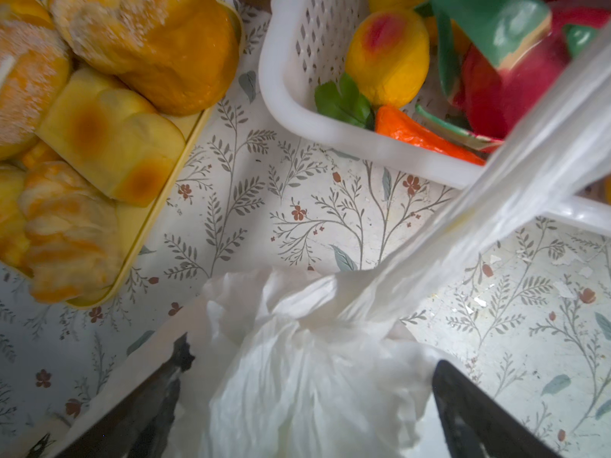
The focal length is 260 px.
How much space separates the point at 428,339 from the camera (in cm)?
22.1

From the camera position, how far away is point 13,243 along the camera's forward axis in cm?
22.0

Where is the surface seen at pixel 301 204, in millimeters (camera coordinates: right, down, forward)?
(-4, -21, 241)

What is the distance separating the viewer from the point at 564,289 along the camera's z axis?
0.217m

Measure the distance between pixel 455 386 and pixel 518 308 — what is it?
192 millimetres

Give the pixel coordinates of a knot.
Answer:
(317, 316)

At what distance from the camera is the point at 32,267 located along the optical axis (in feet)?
0.670

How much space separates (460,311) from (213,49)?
293 millimetres

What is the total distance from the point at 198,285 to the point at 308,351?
18.2cm

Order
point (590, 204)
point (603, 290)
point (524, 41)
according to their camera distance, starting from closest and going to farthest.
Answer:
point (590, 204) → point (524, 41) → point (603, 290)

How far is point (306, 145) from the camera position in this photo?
0.808 ft

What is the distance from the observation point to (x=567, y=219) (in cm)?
12.5

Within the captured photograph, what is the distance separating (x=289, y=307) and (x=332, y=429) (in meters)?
0.040

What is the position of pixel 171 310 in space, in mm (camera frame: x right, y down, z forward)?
(-126, 71, 240)

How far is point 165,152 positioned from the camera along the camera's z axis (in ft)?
0.730

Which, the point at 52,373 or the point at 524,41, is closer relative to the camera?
the point at 524,41

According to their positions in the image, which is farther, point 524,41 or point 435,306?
point 435,306

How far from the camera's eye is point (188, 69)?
203 millimetres
